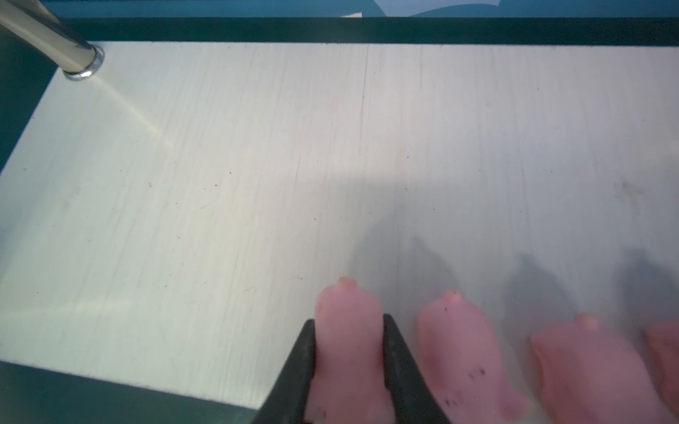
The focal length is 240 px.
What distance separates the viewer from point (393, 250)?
119 millimetres

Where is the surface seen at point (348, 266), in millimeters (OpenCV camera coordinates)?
(3, 33, 119)

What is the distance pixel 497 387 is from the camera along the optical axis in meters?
0.084

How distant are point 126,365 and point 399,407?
134 mm

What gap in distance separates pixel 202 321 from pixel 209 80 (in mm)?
141

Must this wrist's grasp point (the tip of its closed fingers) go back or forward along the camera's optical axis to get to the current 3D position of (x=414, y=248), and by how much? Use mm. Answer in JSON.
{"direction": "forward", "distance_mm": 24}

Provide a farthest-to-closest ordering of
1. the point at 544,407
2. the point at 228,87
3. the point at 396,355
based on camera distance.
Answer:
the point at 228,87 → the point at 544,407 → the point at 396,355

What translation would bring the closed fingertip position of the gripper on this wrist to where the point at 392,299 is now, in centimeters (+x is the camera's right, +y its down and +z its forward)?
(2.5, -0.4, 1.9)

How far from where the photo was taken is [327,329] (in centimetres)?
8.0

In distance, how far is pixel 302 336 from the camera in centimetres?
8.1

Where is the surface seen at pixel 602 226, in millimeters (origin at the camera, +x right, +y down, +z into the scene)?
(125, 14, 114)

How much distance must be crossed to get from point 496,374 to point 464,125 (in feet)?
0.362

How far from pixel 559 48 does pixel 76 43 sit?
0.316 m

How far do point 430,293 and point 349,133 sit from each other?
91 mm

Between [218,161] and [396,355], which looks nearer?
[396,355]

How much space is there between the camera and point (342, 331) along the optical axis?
0.080 m

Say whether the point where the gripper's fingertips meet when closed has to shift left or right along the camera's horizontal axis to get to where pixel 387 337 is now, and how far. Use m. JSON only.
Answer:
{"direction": "right", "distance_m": 0.017}

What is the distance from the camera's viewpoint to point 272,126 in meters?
0.147

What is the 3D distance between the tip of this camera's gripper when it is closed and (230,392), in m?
0.063

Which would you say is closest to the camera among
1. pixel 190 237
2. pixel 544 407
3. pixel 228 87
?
pixel 544 407

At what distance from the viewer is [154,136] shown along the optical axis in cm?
15.2

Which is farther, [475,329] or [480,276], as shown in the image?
[480,276]

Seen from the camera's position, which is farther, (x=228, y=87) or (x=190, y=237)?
(x=228, y=87)

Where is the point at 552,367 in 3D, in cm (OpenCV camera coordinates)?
(8.0, 6.2, 9.1)

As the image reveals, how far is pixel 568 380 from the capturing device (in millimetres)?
86

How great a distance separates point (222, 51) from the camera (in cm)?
16.7

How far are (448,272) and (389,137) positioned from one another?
0.074 meters
